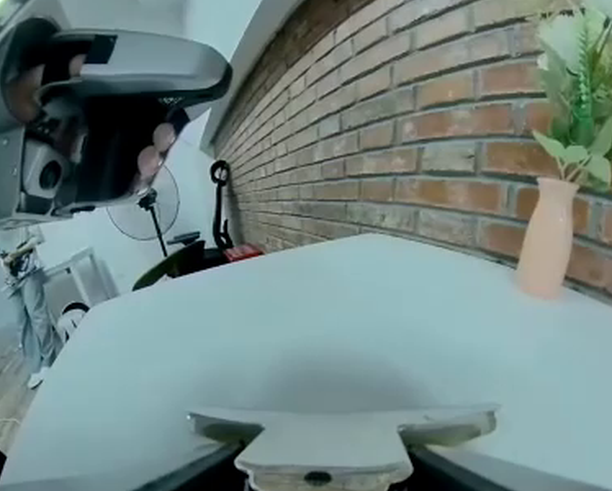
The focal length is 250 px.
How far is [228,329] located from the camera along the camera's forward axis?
228mm

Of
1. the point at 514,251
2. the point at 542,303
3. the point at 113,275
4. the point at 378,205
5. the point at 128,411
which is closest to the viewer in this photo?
the point at 128,411

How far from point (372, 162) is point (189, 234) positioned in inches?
76.57

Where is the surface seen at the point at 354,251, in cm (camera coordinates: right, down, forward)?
(8.6, 0.9, 44.4)

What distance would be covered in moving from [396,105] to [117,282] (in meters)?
2.840

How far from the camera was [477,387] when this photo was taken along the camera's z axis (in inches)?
4.69

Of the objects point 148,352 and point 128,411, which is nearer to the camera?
point 128,411

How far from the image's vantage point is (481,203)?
340 millimetres

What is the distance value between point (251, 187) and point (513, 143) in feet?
4.465

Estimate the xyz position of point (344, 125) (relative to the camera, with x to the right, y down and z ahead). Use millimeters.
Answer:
(91, -305, 622)

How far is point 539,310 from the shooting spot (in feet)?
0.624

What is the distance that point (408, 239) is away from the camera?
491 mm

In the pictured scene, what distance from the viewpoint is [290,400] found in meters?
0.135

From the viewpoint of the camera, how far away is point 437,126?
1.291 feet

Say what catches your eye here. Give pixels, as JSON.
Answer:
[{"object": "metal clip", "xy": [328, 436]}]

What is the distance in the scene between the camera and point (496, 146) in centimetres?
30.7

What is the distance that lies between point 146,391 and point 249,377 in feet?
0.280
